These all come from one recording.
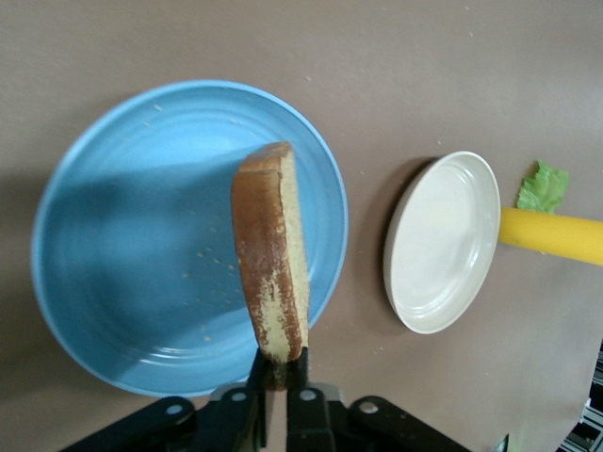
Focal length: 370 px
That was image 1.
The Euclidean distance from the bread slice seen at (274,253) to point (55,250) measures 13 centimetres.
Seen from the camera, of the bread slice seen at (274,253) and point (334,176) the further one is point (334,176).
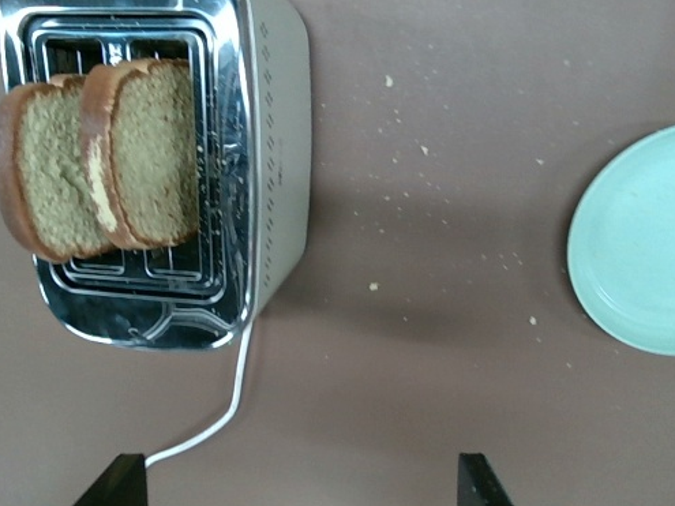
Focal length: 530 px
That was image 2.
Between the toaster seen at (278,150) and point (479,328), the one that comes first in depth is the toaster seen at (278,150).
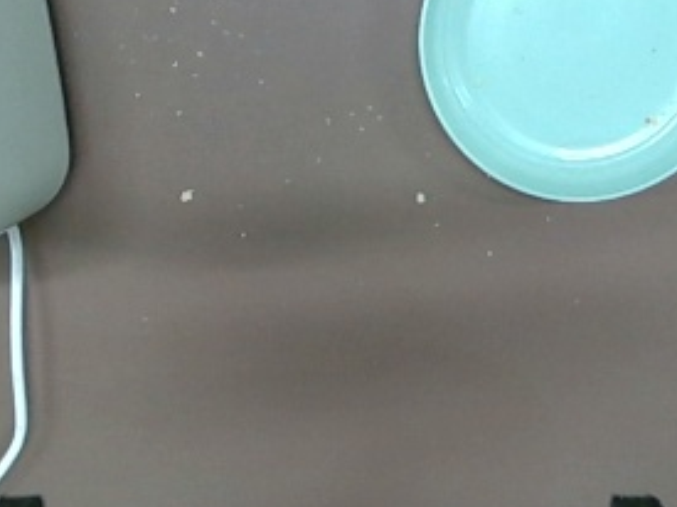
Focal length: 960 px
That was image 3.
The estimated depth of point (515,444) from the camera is 66 centimetres.
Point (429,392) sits 65 centimetres from the camera.
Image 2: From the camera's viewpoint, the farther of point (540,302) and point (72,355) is point (72,355).
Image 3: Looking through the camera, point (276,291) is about 64 centimetres away.
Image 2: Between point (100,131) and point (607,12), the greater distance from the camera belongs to point (607,12).
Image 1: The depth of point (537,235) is 45 centimetres.
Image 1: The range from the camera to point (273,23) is 25 centimetres.
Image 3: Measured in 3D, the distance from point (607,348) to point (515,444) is 9 centimetres.
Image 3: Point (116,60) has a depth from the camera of 60 centimetres.
